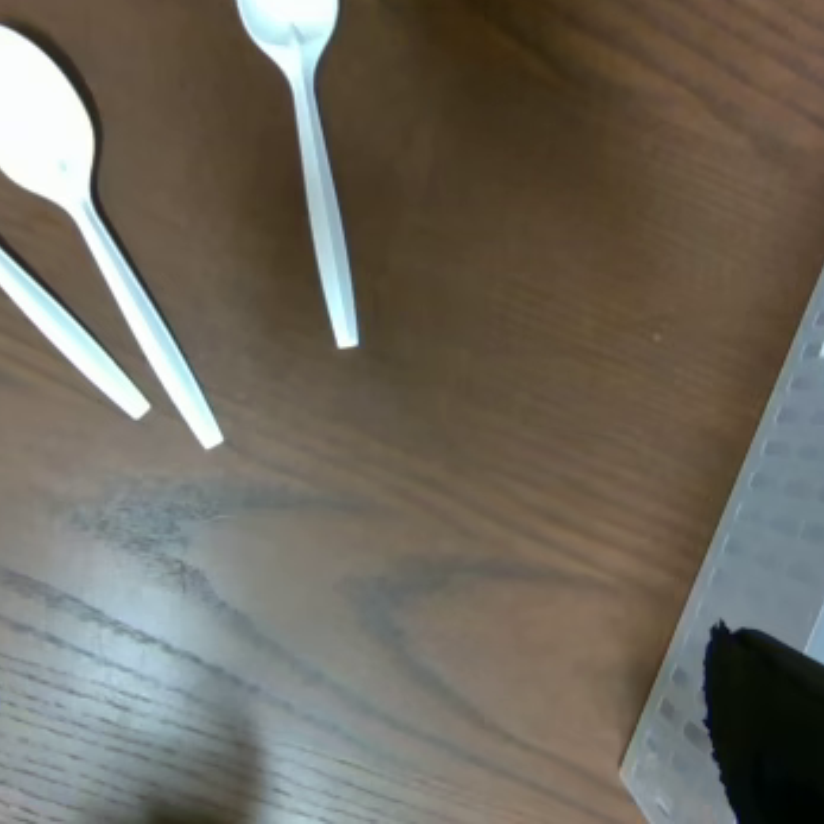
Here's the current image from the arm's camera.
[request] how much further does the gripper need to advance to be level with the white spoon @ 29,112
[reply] 22.2 centimeters forward.
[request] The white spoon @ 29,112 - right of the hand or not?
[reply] no
